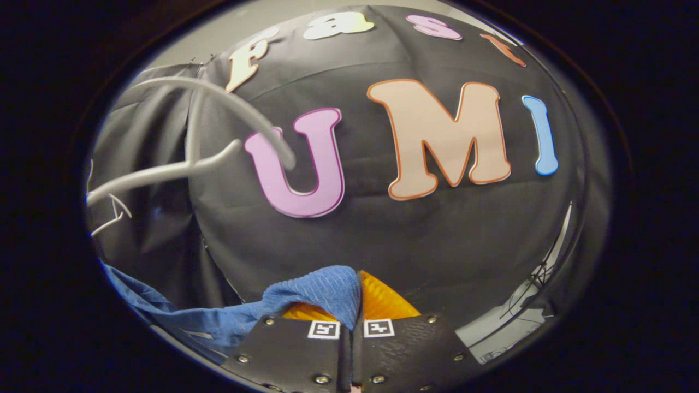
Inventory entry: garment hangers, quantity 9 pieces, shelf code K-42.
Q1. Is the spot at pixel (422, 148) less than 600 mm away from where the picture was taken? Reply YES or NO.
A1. YES

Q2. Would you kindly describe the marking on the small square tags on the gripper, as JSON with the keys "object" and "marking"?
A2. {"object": "small square tags on the gripper", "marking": "black and white blocky pattern, like a coded marker"}

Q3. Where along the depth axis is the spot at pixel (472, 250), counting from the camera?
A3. 393 mm

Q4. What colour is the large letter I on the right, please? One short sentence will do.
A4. The large letter I is blue.

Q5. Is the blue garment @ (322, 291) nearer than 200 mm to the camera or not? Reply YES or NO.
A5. YES

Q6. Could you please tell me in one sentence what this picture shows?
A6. A fisheye view shows a gripper holding a blue cloth in front of a black backdrop with colourful letters spelling "Fast UMI", with a white hanger at the left.

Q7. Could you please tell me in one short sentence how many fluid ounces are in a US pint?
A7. There are 16 US fluid ounces in a US pint.

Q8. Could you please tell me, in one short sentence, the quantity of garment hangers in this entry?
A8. The quantity is 9 pieces.

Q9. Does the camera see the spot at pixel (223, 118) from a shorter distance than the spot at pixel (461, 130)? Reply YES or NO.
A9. NO

